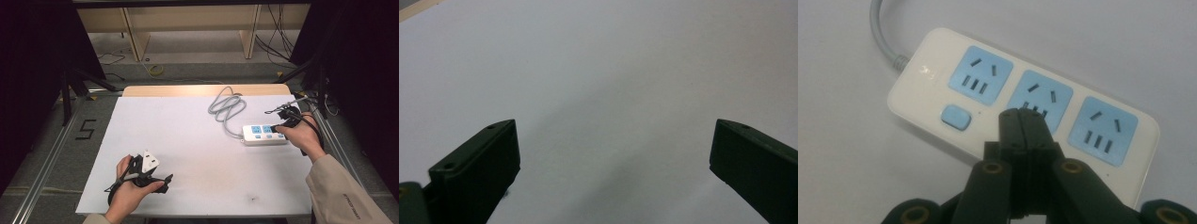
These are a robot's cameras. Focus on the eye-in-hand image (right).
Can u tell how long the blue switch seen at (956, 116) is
~1.9 cm
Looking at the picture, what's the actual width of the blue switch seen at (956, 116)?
~1.2 cm
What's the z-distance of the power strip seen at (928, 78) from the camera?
~16.1 cm
